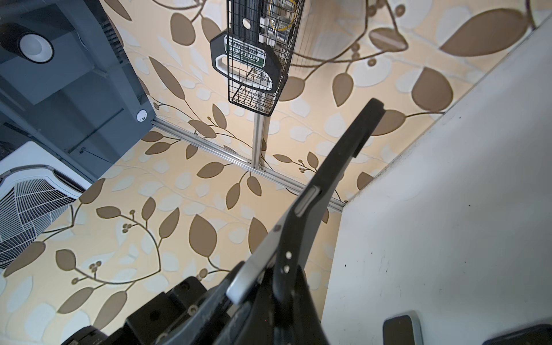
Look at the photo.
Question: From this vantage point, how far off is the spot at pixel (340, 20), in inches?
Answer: Around 15 in.

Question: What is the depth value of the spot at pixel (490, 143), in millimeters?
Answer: It's about 275 mm away.

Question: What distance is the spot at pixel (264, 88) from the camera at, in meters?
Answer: Its depth is about 0.37 m.

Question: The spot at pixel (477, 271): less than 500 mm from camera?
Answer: Yes.

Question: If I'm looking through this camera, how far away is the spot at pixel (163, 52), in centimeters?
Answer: Approximately 61 cm.

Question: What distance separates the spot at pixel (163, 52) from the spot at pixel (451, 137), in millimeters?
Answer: That's roughly 787 mm.

